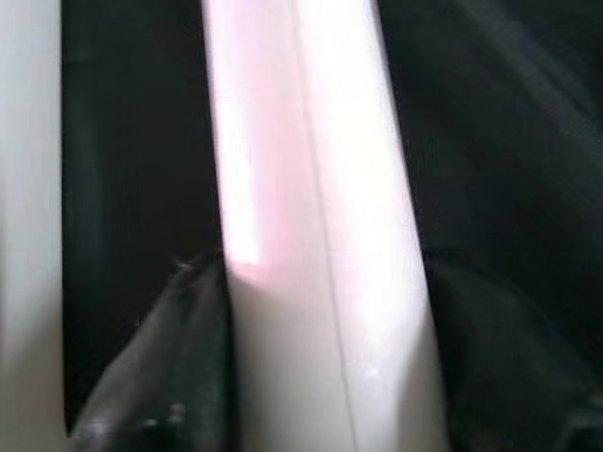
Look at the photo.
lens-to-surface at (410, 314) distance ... 2.9in
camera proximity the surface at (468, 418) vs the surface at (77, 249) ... the surface at (468, 418)
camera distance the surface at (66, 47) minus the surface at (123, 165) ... 1.1in
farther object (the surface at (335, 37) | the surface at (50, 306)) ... the surface at (50, 306)
